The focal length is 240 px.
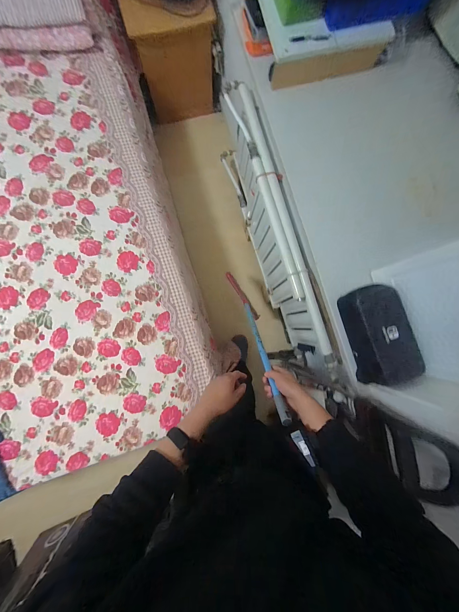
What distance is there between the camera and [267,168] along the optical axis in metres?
0.976

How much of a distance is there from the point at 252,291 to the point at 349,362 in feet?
2.512

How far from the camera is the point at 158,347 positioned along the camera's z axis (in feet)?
3.003

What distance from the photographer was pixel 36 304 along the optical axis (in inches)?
35.45

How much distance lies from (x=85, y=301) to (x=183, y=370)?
45.7 centimetres

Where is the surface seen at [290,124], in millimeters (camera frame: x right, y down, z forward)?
(231, -693, 912)

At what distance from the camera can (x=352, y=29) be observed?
2.448ft

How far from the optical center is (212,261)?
1.559 metres

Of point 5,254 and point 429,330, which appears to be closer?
point 429,330

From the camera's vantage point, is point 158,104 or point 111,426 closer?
point 111,426

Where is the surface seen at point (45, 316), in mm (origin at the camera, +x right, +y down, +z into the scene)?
(-691, 40, 900)

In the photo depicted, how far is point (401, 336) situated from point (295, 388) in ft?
1.285

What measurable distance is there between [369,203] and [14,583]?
2389 millimetres

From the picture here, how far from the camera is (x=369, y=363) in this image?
73.6 cm

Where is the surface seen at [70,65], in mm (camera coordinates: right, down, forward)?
(-643, -973, 968)

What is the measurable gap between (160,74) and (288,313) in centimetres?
142.6

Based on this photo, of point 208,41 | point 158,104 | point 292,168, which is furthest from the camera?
point 158,104

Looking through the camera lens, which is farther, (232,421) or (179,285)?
(179,285)

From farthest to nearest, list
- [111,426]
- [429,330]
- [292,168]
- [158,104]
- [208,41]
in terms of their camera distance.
[158,104]
[208,41]
[292,168]
[111,426]
[429,330]

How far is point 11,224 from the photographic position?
0.915 metres

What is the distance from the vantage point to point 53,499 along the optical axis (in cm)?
151.3

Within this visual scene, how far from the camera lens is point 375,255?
0.893 metres

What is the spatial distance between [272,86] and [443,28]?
62.6 cm
